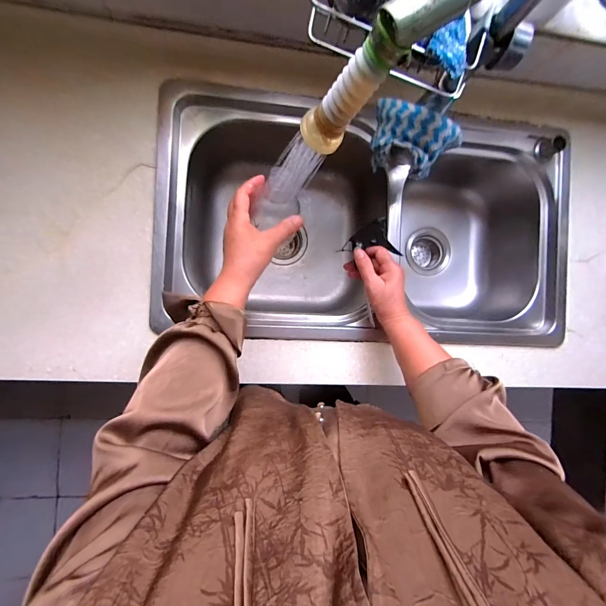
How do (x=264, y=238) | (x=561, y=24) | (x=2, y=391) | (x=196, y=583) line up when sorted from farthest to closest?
(x=2, y=391) → (x=561, y=24) → (x=264, y=238) → (x=196, y=583)

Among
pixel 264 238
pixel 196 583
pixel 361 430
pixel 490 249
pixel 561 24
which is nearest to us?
pixel 196 583

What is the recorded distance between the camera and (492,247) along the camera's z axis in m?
0.702

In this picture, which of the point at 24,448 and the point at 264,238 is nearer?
the point at 264,238

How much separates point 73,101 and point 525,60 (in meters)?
0.752

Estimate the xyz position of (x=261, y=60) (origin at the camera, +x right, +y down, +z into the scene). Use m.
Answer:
(-0.073, -0.433, 0.564)

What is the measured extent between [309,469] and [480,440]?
218 millimetres

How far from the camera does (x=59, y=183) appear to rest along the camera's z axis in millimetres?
482

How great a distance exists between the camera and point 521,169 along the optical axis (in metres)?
0.613

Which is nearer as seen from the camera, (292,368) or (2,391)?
(292,368)

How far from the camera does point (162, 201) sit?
495 millimetres

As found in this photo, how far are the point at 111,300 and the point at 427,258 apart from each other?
0.686 m

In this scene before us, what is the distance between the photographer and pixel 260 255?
38.2cm

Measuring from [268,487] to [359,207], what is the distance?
582mm

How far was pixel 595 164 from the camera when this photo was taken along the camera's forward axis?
0.613m

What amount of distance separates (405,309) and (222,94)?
454 millimetres

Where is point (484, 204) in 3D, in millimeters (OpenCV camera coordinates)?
(402, -218, 703)

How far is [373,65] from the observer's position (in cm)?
22.4

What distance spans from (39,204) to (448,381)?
0.633 m

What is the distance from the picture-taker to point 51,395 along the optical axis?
154.8 centimetres

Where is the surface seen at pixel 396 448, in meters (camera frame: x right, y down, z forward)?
(0.078, 0.122, 0.265)

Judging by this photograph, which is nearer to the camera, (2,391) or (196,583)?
(196,583)

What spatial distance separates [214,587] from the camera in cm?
17.6
